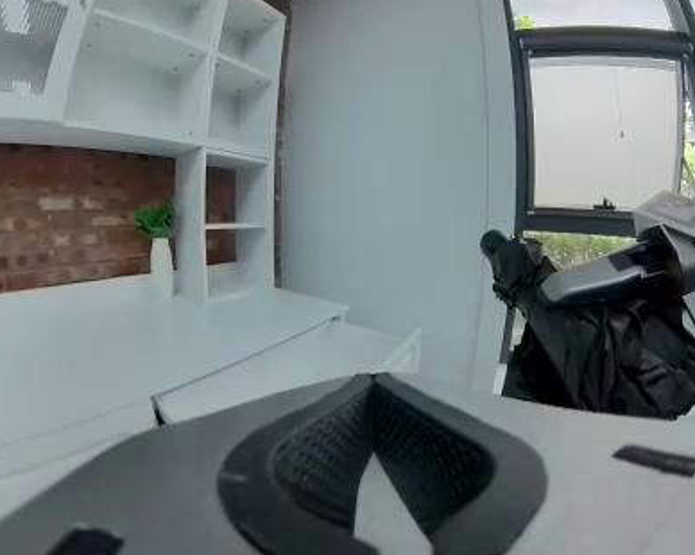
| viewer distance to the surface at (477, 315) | 0.99 m |
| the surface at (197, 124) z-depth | 0.74 m |
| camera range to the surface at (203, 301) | 0.87 m |
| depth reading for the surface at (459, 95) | 0.86 m |
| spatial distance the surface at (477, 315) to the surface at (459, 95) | 0.87 m |
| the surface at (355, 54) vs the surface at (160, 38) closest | the surface at (160, 38) |
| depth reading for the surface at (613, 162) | 0.86 m |
